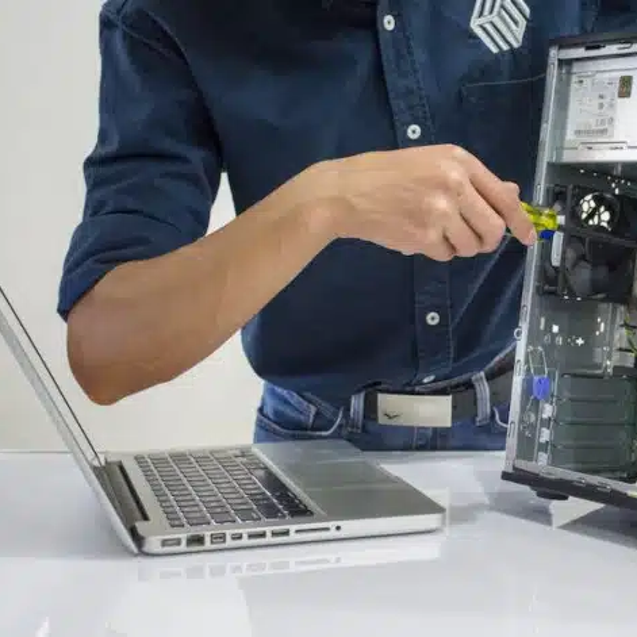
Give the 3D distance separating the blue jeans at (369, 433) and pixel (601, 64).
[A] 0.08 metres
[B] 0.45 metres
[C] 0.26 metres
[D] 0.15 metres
B
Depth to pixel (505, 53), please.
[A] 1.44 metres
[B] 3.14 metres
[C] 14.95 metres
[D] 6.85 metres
A
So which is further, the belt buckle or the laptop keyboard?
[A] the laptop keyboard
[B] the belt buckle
B
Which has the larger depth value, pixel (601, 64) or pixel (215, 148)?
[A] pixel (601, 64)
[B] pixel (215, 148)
B
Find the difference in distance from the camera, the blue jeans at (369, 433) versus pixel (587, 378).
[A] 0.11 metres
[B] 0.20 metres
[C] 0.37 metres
B
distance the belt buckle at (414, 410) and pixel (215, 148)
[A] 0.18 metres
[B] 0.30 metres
B
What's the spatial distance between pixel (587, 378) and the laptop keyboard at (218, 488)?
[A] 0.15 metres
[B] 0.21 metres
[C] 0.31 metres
C
